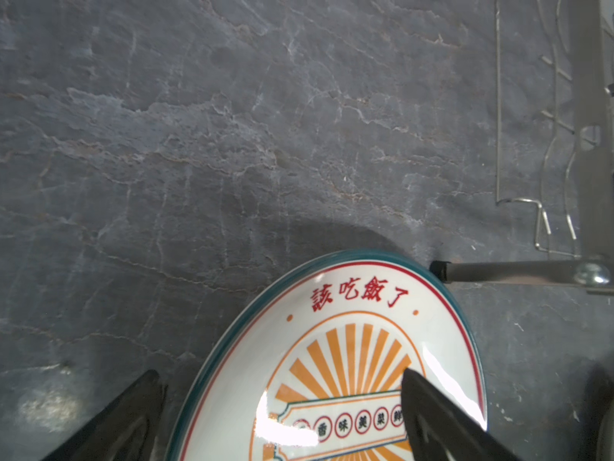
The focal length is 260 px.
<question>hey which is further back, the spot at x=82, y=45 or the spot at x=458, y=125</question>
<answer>the spot at x=458, y=125</answer>
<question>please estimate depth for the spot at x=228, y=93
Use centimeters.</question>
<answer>13.5 centimeters</answer>
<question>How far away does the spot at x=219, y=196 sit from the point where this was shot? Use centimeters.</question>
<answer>12.9 centimeters</answer>
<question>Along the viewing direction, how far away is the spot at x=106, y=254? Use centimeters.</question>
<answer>10.3 centimeters</answer>
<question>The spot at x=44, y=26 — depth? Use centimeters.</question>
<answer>9.8 centimeters</answer>
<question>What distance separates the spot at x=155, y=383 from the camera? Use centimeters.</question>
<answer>8.3 centimeters</answer>
